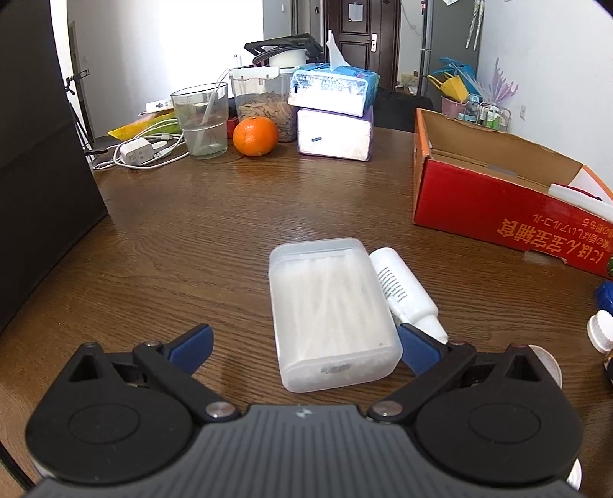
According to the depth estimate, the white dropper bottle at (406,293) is 16.4 cm from the camera.
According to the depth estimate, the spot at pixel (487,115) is 140.5 cm from the camera.
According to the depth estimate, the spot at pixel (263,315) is 18.6 cm from the camera.
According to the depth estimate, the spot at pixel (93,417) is 4.4 cm from the camera.
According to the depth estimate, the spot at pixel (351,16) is 307.3 cm from the camera.
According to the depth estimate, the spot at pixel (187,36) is 196.8 cm from the camera.
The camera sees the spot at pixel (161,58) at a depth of 215.5 cm.
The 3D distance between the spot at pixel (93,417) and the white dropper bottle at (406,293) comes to 16.3 cm.
